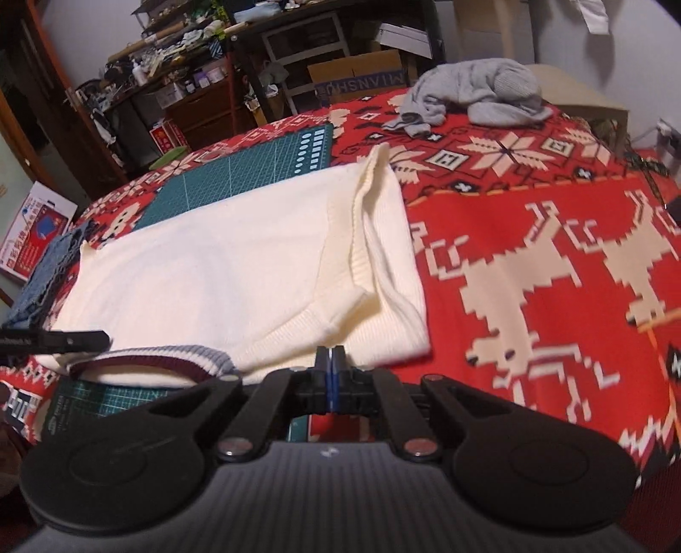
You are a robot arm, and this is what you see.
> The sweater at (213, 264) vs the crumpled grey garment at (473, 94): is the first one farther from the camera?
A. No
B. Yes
A
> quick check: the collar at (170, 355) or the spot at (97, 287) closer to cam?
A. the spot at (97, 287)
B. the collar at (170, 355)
B
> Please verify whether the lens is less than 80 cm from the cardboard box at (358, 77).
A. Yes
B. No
B
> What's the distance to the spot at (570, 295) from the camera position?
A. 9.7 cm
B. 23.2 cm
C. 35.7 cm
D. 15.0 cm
D
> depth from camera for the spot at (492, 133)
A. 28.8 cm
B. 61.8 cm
A
